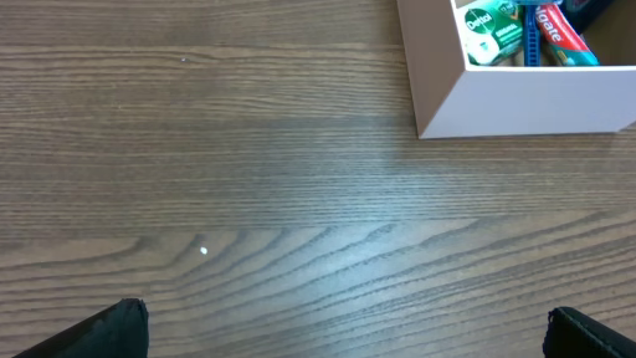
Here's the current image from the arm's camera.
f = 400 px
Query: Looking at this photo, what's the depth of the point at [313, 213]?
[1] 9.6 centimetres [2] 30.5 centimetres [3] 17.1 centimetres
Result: [2] 30.5 centimetres
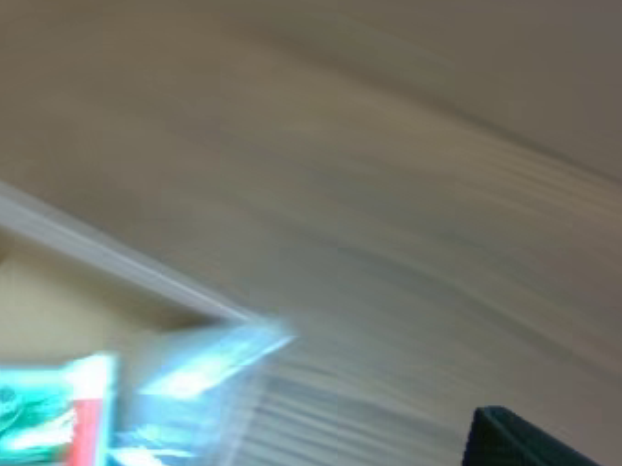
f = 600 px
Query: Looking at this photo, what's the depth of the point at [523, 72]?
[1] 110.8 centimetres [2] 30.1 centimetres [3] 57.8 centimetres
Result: [3] 57.8 centimetres
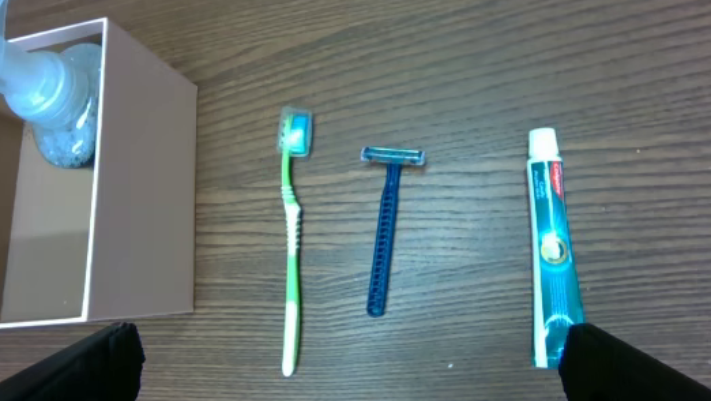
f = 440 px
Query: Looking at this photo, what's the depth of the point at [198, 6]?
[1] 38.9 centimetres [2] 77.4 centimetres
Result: [1] 38.9 centimetres
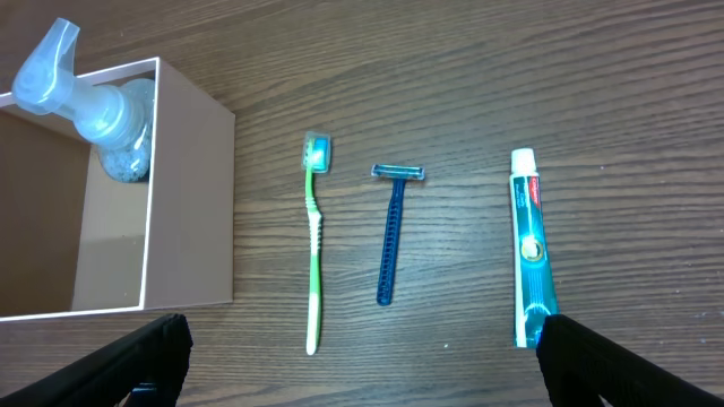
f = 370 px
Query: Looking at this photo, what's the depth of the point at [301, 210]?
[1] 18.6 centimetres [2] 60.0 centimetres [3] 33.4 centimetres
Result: [3] 33.4 centimetres
